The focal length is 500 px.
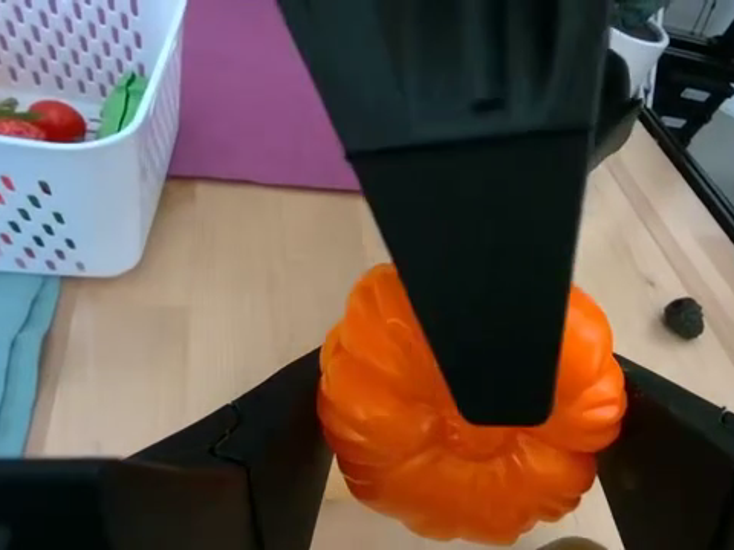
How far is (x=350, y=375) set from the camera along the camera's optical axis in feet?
0.261

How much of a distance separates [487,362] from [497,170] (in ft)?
0.090

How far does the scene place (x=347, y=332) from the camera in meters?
0.082

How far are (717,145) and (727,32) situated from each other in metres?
2.315

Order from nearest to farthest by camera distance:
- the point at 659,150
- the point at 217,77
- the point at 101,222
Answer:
the point at 101,222
the point at 217,77
the point at 659,150

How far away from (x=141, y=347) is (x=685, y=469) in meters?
0.215

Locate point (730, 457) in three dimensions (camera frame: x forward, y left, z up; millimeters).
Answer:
(56, -45, -22)

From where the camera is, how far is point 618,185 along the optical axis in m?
0.401

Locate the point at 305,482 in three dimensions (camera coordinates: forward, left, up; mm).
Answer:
(81, 10, -34)

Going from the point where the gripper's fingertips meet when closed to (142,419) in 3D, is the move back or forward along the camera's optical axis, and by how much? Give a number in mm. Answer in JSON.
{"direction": "forward", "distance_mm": 98}

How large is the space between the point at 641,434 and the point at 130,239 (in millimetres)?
214

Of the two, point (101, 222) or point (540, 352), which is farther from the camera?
point (101, 222)

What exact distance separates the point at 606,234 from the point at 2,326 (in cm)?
35.8

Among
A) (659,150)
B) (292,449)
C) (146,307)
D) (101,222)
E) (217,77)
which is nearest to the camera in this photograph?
(292,449)

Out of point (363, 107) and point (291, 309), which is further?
point (291, 309)

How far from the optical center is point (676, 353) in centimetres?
29.4

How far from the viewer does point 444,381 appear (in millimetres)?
75

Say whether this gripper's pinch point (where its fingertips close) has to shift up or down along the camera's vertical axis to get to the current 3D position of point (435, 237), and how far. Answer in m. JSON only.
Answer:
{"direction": "up", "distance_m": 0.024}

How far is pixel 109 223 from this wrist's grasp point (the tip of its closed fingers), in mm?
165

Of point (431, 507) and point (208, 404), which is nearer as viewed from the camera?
point (431, 507)

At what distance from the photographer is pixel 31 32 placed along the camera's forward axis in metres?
0.279

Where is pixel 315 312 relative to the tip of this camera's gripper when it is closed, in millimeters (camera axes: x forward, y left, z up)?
(148, 46, 1)

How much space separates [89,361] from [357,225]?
6.02 inches

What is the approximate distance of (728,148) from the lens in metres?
2.458

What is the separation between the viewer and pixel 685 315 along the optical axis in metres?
0.293

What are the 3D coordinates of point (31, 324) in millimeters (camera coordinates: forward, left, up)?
(218, 138, -21)

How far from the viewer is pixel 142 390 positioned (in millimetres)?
213
